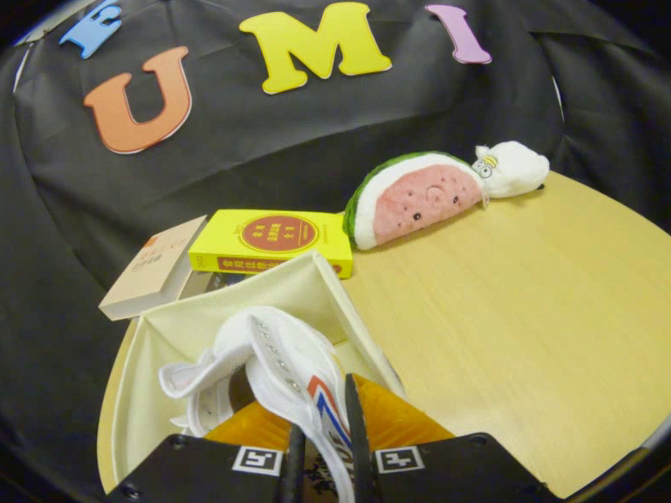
Question: Range to the small white plush seen at column 511, row 167, in meters? Answer in JSON.
Answer: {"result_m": 0.483}

Question: the camera and the yellow book seen at column 275, row 239 less than 0.2 m apart? Answer in JSON.
Answer: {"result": false}

Question: Estimate how far from the lens the point at column 240, row 119 is. I need it in meters. Answer in JSON.
Answer: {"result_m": 0.598}

Question: If you measured straight from the wooden table seen at column 533, row 311 to the point at column 127, row 392 with a ruler, what would you get, in meters? Answer in JSON.
Answer: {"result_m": 0.458}

Question: Next: the open cream storage box seen at column 179, row 329 or the beige book seen at column 155, row 272, which is closer to the camera? Answer in JSON.
Answer: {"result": "open cream storage box"}

Question: Say the depth of the wooden table seen at column 533, row 311. I need it in meters. Answer in JSON.
Answer: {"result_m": 0.285}

Question: How much distance separates the camera from the watermelon plush seen at column 417, row 195, in meters? Answer in JSON.
Answer: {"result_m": 0.456}

Question: I need to know which of the point at column 127, row 392 and the point at column 309, row 187 is farther from the camera. Answer in JSON.
Answer: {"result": "point at column 309, row 187"}

